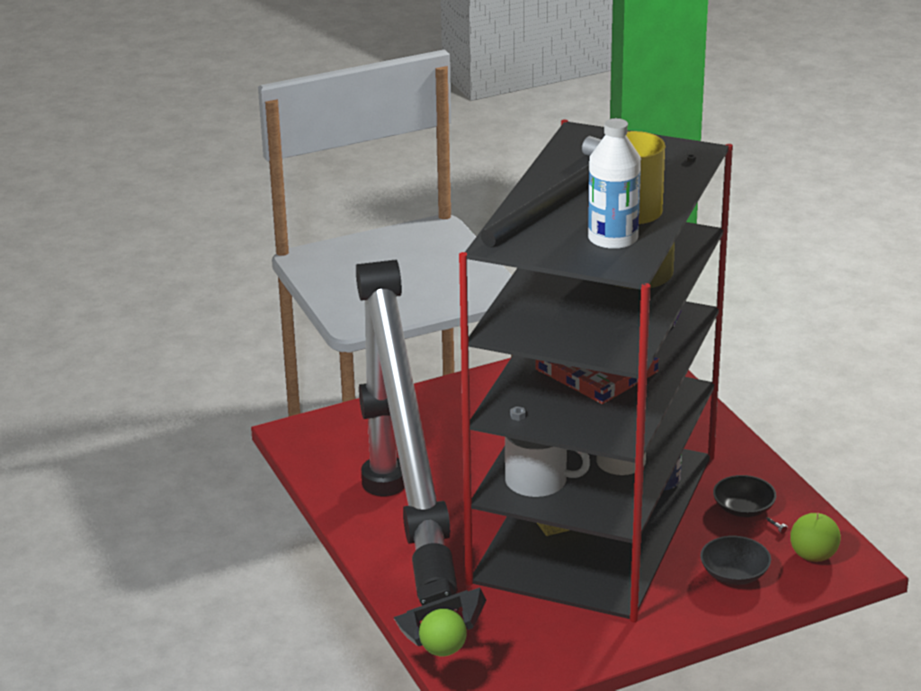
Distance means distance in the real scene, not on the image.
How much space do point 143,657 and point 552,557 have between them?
47.92 inches

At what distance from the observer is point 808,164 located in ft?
18.603

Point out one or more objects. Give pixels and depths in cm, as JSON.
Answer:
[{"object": "mug", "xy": [538, 468], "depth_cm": 290.1}]

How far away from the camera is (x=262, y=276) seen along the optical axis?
518.9 centimetres

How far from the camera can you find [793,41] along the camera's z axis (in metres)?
6.389

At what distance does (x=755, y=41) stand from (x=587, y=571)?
370.9 centimetres

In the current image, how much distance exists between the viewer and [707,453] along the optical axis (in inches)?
127.92

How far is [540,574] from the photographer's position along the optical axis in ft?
9.825

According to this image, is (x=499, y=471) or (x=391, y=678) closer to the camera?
(x=499, y=471)

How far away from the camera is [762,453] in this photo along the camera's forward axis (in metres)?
3.261

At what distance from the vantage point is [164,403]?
469.7 cm

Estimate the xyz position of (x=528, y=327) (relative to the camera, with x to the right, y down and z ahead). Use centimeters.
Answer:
(9.4, -2.4, 279.7)

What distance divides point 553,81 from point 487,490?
3.372m

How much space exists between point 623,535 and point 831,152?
10.192 ft

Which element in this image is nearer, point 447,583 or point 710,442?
point 447,583

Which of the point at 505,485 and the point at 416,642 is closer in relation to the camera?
the point at 416,642

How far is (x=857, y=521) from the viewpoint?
168.03 inches

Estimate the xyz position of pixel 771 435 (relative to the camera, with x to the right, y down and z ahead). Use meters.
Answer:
(0.697, 0.203, 4.542)
